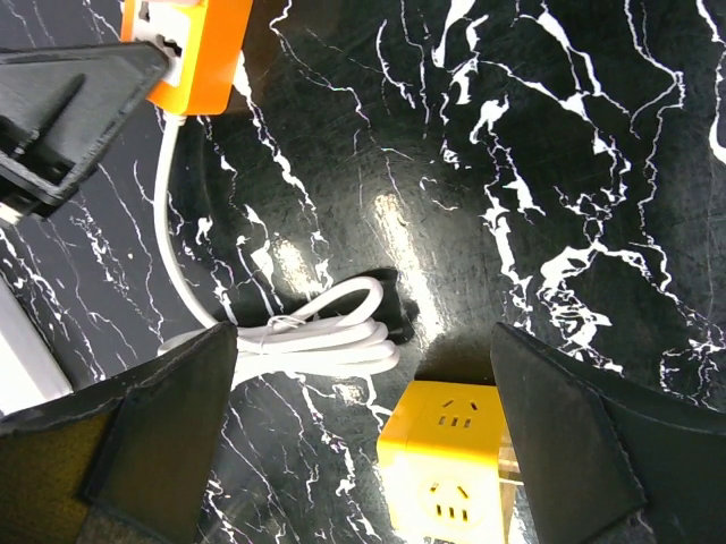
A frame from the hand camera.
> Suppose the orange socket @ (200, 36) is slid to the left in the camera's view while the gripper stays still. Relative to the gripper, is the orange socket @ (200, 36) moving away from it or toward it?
away from it
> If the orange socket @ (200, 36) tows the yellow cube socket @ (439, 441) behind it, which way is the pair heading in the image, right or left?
left
